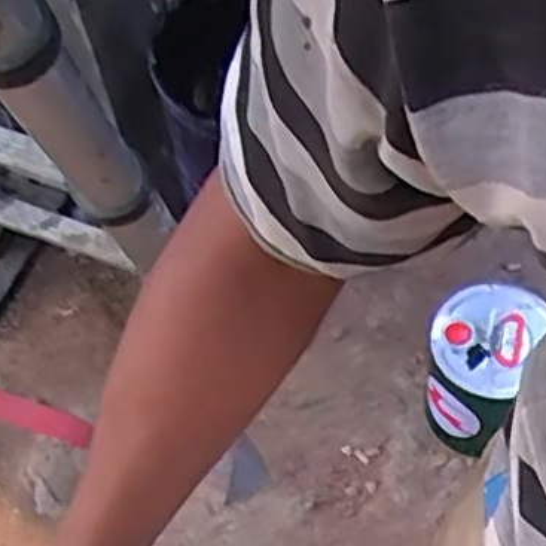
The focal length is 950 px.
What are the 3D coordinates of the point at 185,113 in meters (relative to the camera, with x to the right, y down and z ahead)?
(-0.116, -0.211, 1.366)

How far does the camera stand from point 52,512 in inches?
54.78

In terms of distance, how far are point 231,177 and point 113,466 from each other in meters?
0.177

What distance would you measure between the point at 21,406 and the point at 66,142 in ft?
2.172

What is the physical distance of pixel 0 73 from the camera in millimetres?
783

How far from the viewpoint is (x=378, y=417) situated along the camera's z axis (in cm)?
149.5

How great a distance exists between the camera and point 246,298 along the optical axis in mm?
426

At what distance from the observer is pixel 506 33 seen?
0.197 metres

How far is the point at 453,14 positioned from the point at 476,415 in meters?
1.168

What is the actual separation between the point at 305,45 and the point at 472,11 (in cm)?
6.8

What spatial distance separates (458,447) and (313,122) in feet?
3.953

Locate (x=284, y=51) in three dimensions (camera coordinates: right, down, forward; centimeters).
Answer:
(0.4, -5.8, 26.8)

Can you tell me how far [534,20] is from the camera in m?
0.190

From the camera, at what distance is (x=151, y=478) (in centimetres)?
48.4

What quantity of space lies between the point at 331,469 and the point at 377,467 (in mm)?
73

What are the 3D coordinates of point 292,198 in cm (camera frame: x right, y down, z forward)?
(0.7, -2.3, 31.9)

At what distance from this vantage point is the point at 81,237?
1.397 m

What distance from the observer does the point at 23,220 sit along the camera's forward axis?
4.631 feet
